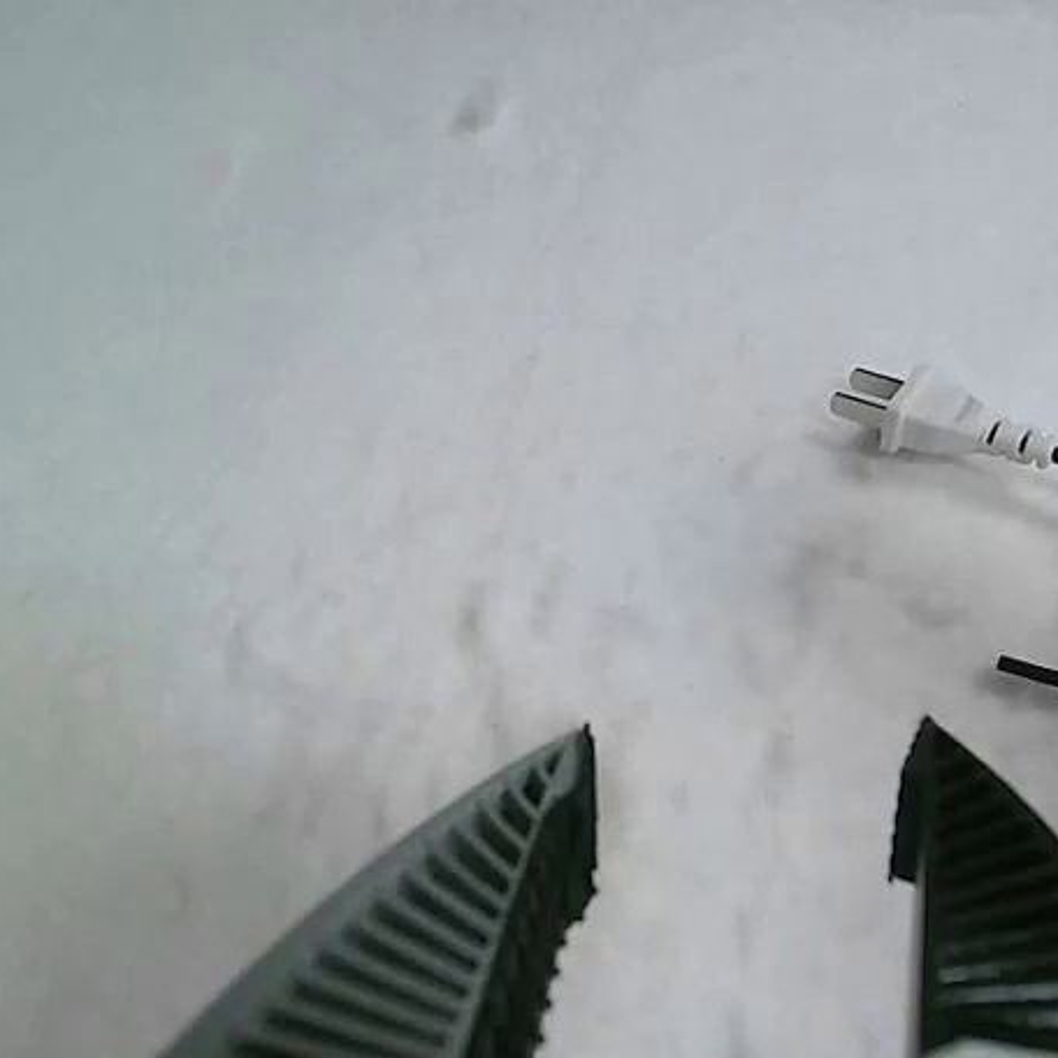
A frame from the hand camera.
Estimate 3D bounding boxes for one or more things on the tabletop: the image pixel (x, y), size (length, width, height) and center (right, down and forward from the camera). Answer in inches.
1. white power plug: [924, 411], [2.0, 0.7, 0.7], [3.8, -0.9, 9.4] in

